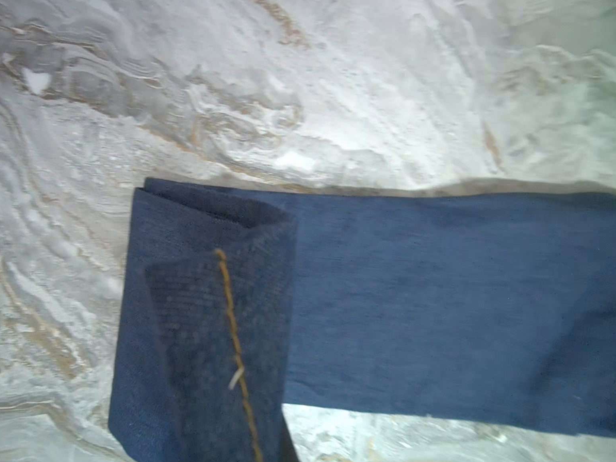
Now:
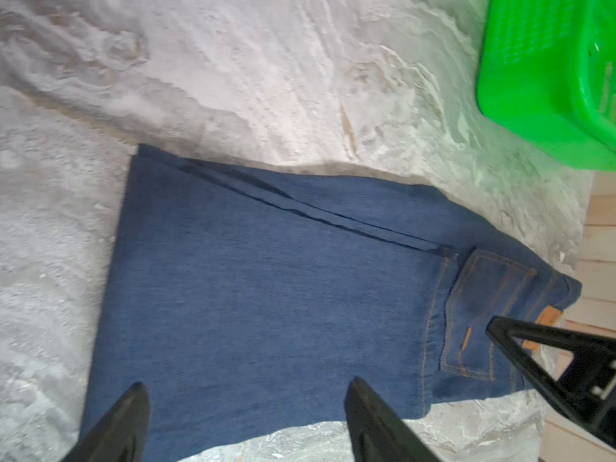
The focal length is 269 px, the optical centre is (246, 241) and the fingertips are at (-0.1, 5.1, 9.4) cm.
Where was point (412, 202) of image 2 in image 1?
[577, 213]
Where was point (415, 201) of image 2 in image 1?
[581, 212]
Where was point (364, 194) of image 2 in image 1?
[511, 210]
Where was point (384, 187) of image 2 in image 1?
[536, 200]
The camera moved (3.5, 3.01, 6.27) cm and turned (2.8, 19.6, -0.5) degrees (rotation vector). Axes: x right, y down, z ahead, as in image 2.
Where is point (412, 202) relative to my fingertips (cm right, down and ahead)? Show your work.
In image 1: (577, 213)
Lens distortion: small
Without the rotation = (577, 213) rotated by (-2.8, -19.6, 0.5) degrees = (409, 234)
Parallax in y = 234 − 202 = 32 px
Pixels from centre = 234 − 241 = -7 px
Depth = (focal length × move down − pixels from centre × move ahead) ÷ parallax = (269 × 3.01 − (-7) × 6.27) ÷ 32 = (809.69 − (-43.89)) ÷ 32 = 853.58 ÷ 32 = 26.7 cm
Right of the camera ≈ 16.6 cm
Down from the camera ≈ -3.6 cm
From the fingertips = (right, down, depth) − fingertips = (16.6, -3.6, 26.7) − (-0.1, 5.1, 9.4) = (16.7, -8.7, 17.3) cm
Between the fingers? no
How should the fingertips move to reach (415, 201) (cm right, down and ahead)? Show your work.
In image 1: (581, 212)
Lens distortion: small
Without the rotation = (581, 212) rotated by (-2.8, -19.6, 0.5) degrees = (411, 233)
Parallax in y = 233 − 201 = 32 px
Pixels from centre = 233 − 241 = -8 px
Depth = (focal length × move down − pixels from centre × move ahead) ÷ parallax = (269 × 3.01 − (-8) × 6.27) ÷ 32 = (809.69 − (-50.16)) ÷ 32 = 859.85 ÷ 32 = 26.9 cm
Right of the camera ≈ 17.0 cm
Down from the camera ≈ -3.7 cm
From the fingertips = (right, down, depth) − fingertips = (17.0, -3.7, 26.9) − (-0.1, 5.1, 9.4) = (17.1, -8.8, 17.5) cm
Between the fingers? no
